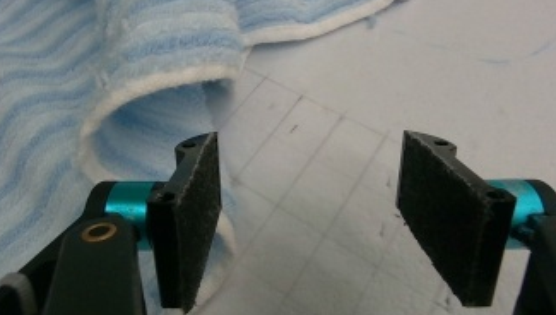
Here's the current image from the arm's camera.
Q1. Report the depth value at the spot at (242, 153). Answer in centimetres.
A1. 14.6 centimetres

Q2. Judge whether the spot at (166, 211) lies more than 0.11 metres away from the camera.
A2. no

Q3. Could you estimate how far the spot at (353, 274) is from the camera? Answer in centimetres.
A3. 12.1 centimetres

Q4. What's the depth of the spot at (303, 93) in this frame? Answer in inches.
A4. 6.3 inches

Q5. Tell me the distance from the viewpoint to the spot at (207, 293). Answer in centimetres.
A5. 11.9 centimetres

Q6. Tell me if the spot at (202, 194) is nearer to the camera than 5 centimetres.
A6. no

